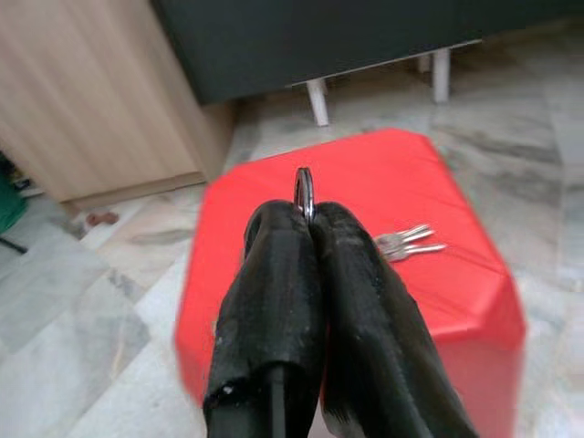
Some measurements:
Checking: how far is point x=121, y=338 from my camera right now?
~85.9 centimetres
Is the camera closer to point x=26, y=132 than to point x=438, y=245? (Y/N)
N
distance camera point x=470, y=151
~99.0 centimetres
